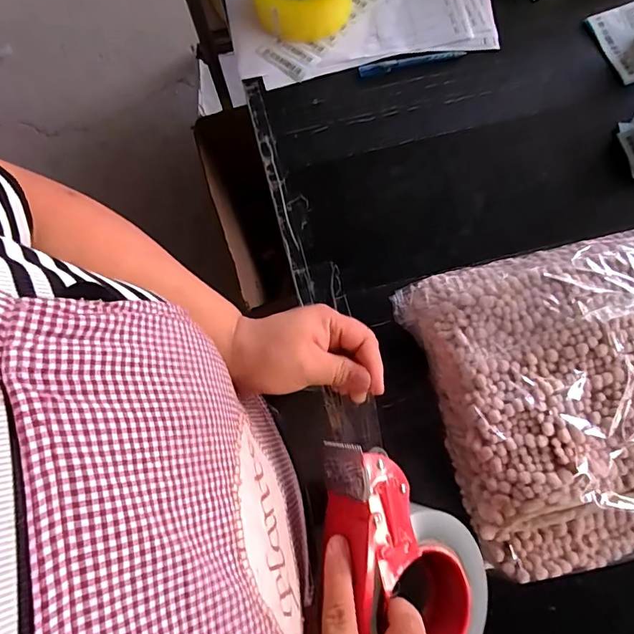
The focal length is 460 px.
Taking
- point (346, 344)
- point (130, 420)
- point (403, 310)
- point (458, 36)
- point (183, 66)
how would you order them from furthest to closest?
point (183, 66), point (458, 36), point (403, 310), point (346, 344), point (130, 420)

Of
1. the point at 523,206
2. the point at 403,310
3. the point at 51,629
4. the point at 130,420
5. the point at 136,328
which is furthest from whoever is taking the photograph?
the point at 523,206

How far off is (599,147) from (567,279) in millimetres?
223

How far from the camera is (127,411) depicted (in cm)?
20.4

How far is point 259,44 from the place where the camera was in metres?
0.548

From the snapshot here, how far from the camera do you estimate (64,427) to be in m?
0.182

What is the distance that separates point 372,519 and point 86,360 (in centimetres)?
21.0

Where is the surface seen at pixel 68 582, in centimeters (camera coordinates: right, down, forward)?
(-8.5, 9.1, 16.8)

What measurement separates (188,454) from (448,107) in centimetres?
49.1

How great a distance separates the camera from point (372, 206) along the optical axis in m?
0.507

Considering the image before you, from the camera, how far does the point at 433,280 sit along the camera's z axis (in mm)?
434

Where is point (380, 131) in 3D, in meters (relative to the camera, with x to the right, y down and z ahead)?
(0.075, -0.219, 0.524)

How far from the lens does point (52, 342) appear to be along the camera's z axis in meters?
0.190

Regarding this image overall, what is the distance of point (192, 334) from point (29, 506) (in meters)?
0.112

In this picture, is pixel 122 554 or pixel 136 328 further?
pixel 136 328

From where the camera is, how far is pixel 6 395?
17.1cm

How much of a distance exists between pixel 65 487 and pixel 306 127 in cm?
46.3

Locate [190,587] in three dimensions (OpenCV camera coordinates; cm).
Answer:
(-5.2, 11.3, 20.1)

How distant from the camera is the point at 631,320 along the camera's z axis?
39.0 cm

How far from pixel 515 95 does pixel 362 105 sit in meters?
0.184

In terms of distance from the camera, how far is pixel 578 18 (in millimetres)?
554

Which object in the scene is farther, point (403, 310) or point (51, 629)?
point (403, 310)

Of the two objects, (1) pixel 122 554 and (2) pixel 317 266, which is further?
(2) pixel 317 266
